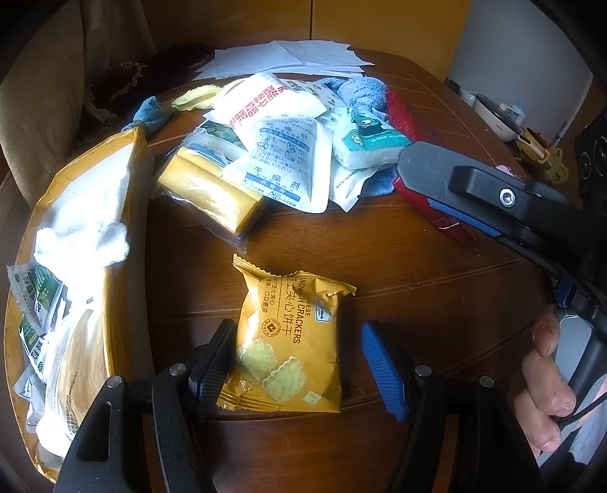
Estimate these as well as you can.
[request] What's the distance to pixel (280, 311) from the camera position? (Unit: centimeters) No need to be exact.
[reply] It's roughly 10 cm from the lens.
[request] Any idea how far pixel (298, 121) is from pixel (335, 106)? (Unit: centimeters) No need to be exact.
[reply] I get 8 cm.
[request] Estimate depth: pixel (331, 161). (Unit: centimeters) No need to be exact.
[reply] 14 cm from the camera.
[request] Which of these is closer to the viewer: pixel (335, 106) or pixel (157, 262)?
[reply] Should be pixel (157, 262).
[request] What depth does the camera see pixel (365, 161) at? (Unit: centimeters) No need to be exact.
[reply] Around 14 cm.
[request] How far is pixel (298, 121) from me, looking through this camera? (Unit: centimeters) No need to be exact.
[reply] 14 cm from the camera.
